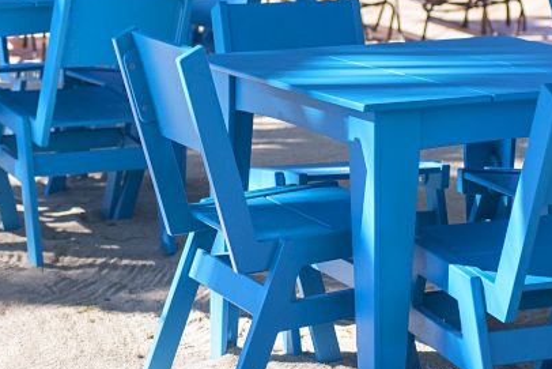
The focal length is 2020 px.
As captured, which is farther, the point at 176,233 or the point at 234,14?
the point at 234,14

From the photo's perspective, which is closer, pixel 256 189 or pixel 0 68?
pixel 256 189

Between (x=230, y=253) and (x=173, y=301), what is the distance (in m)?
0.68

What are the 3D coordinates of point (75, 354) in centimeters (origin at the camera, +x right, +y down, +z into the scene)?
(-50, 42, 502)

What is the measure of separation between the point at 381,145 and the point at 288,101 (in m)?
0.43

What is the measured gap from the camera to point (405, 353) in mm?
3997

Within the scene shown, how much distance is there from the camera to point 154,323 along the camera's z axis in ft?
17.6

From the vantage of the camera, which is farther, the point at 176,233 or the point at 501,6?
the point at 501,6

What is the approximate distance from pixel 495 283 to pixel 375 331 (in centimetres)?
33

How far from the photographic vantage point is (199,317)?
545cm

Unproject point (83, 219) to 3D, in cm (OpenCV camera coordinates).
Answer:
(-65, 12, 686)

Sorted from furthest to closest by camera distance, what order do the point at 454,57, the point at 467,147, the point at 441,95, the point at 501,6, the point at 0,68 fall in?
the point at 501,6, the point at 0,68, the point at 467,147, the point at 454,57, the point at 441,95

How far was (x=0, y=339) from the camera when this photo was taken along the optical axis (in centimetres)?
517

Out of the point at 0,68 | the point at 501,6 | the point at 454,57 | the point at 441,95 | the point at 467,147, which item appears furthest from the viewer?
the point at 501,6

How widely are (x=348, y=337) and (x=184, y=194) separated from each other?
3.04 feet

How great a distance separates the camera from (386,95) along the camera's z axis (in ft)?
12.7

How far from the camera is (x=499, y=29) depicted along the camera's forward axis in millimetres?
13842

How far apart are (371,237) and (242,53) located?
945 millimetres

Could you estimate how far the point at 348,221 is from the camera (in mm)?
4280

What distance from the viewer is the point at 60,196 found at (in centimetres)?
732

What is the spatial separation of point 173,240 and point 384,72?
6.89 feet

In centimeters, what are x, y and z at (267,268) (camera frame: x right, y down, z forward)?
(-2, 17, 404)

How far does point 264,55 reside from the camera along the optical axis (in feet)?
15.4
